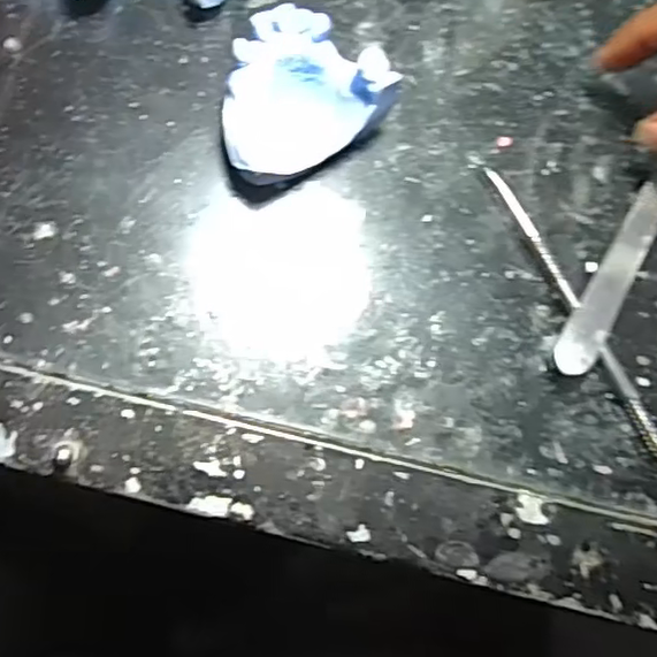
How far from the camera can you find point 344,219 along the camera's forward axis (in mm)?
267

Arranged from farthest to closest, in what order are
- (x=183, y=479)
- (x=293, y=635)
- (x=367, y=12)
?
(x=293, y=635)
(x=367, y=12)
(x=183, y=479)

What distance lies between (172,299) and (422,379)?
92 millimetres

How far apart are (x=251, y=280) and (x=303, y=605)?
1.255 ft

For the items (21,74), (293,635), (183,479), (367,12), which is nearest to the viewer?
(183,479)

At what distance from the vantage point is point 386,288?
0.860 ft

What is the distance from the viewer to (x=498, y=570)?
0.245 m

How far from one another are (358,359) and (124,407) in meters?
0.084

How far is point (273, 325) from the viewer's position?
0.252m

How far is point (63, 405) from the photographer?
9.16 inches

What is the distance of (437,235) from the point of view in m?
0.271

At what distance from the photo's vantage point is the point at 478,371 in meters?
0.260

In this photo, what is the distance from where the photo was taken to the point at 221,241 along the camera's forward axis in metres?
0.257

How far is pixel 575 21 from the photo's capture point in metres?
0.310

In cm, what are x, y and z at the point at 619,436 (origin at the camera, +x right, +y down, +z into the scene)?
(9.4, 3.5, 26.2)

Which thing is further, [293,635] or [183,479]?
[293,635]

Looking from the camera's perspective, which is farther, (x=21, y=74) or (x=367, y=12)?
(x=367, y=12)

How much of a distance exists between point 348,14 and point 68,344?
17.9 cm

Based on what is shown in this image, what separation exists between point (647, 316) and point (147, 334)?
0.179 m

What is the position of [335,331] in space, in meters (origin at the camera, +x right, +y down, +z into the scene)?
(0.001, 0.000, 0.256)

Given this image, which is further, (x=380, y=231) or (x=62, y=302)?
(x=380, y=231)

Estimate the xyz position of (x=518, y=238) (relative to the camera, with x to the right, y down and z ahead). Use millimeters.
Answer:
(68, -35, 277)
